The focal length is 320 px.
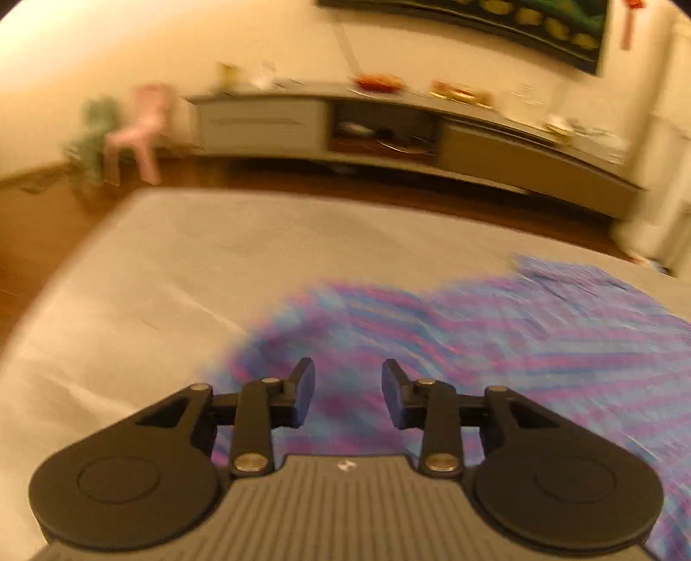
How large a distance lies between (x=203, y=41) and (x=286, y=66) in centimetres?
48.2

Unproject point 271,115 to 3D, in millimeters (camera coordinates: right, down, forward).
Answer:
(-312, -718, 1129)

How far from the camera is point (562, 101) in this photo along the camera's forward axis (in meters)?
1.18

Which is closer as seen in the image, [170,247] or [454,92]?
[170,247]

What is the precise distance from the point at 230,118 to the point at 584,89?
175.7 centimetres

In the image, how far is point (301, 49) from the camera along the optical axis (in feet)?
3.92

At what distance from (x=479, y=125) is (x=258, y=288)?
4.117 feet

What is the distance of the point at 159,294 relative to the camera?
24.5 cm

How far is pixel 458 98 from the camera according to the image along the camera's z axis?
1254 millimetres

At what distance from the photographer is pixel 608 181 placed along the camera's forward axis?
111.7cm

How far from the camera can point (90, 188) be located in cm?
141.1

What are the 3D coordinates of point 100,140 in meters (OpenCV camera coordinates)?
(-1.426, -0.885, 1.295)

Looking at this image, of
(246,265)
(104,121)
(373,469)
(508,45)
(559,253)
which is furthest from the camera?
(104,121)

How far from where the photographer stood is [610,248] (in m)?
1.34

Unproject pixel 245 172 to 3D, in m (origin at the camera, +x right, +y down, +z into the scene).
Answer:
(-0.506, -0.595, 1.448)

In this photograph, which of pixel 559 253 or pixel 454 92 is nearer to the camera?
pixel 559 253

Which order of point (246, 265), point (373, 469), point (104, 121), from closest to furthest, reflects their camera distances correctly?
1. point (373, 469)
2. point (246, 265)
3. point (104, 121)

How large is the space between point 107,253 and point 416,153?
1.26m

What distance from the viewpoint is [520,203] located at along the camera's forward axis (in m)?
1.48

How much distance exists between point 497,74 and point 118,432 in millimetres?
1747

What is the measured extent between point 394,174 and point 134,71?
1612 mm

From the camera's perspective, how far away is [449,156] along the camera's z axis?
119.4 cm

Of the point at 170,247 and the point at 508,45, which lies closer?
the point at 170,247
